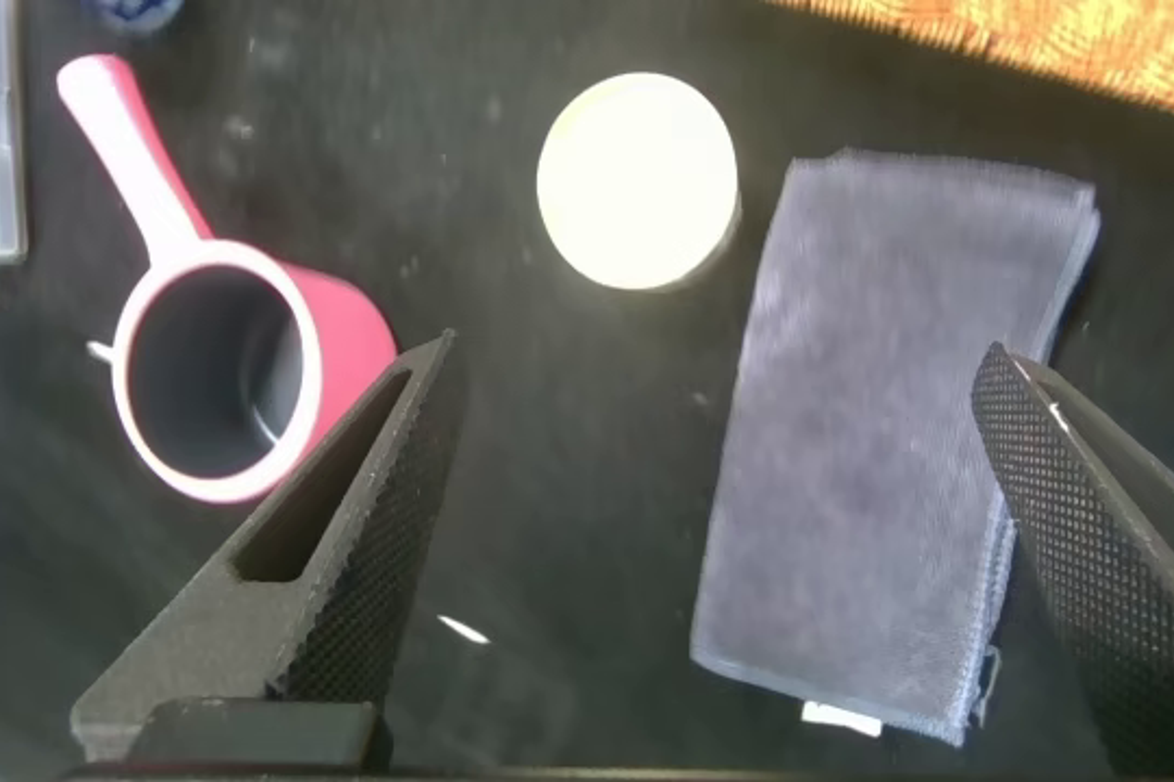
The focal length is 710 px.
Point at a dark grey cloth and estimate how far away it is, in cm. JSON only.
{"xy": [925, 253], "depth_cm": 22.2}
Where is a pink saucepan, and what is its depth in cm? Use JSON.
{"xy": [253, 346], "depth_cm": 29.6}
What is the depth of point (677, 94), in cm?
22.3
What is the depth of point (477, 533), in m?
0.282
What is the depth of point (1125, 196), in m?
0.225
